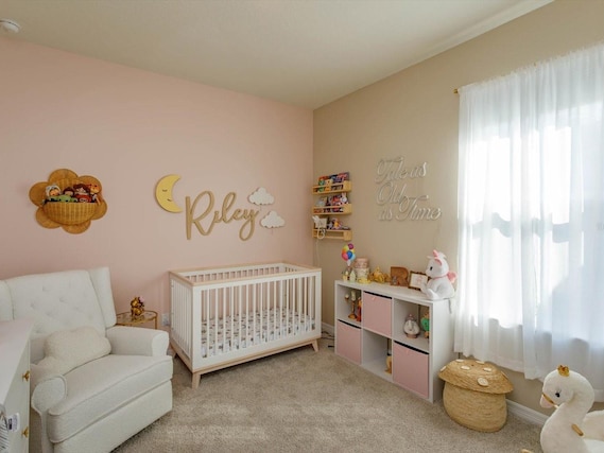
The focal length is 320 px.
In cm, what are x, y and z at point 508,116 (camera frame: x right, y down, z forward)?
(133, -71, 210)

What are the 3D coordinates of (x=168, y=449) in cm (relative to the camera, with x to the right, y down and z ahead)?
(-73, 122, 177)

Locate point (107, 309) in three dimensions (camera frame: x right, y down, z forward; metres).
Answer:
(-1.41, 0.60, 2.34)

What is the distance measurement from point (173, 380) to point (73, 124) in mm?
2177

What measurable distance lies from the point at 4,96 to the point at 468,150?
3347 mm

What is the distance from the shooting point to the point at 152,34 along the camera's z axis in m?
2.29

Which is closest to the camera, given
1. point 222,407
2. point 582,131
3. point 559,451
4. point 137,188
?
point 559,451

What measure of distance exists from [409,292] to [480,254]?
62cm

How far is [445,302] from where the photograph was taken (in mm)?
2376

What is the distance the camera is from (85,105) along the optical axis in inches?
102

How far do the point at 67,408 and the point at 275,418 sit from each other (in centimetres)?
114

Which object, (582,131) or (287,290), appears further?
(287,290)

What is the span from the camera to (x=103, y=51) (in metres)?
2.52

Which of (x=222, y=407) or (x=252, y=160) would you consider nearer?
(x=222, y=407)

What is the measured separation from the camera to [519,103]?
2046 mm

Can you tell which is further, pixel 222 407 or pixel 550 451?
pixel 222 407

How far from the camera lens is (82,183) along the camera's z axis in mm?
2561

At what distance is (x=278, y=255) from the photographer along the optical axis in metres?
3.71

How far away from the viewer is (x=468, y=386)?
77.8 inches

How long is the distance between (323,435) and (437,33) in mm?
2762

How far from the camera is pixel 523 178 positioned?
202 centimetres

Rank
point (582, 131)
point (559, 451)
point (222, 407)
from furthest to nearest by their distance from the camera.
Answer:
1. point (222, 407)
2. point (582, 131)
3. point (559, 451)

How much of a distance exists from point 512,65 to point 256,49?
1790 mm
